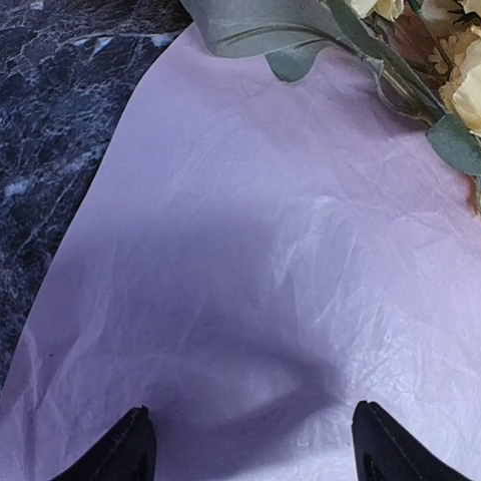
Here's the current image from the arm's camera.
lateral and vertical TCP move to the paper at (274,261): Right by 0.6 cm, up by 3.7 cm.
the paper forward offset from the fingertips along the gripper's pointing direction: 3.4 cm.
